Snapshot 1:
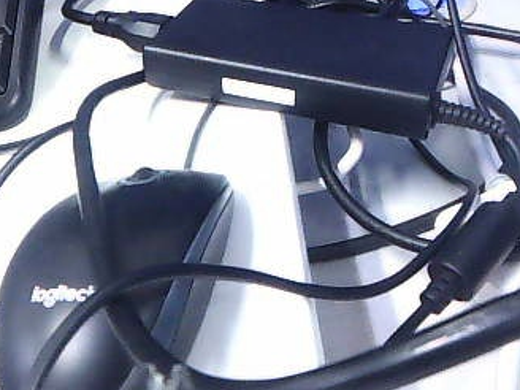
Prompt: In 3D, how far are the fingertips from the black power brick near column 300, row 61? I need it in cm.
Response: 22.6 centimetres

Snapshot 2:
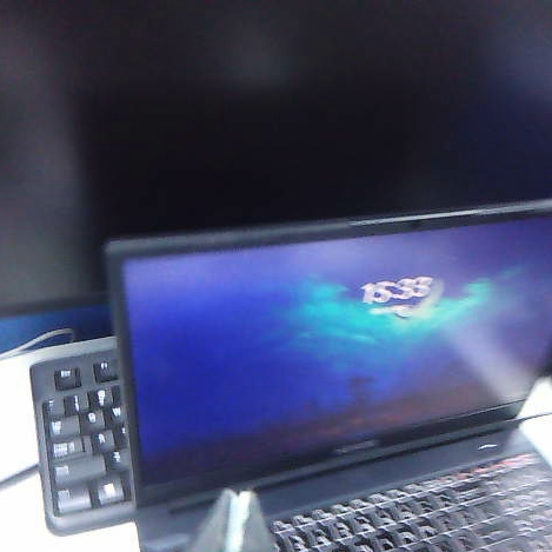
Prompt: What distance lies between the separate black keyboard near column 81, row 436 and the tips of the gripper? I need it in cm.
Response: 38.9 centimetres

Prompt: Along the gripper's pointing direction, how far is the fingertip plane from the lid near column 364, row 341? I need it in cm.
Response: 24.8 centimetres

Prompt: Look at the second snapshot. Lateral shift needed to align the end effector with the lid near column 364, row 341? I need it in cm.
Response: Right by 6.0 centimetres

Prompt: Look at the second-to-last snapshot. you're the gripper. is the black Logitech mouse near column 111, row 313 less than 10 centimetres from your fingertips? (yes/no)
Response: Yes

